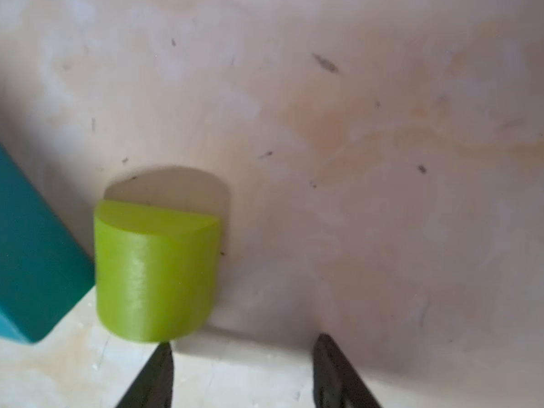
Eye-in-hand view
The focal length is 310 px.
(1) Compared to 0.06 meters, is the lime-green stub wider?
Solution: No
(2) Tell me the distance from the viewpoint to the lime-green stub.
Solution: 0.077 meters, roughly.
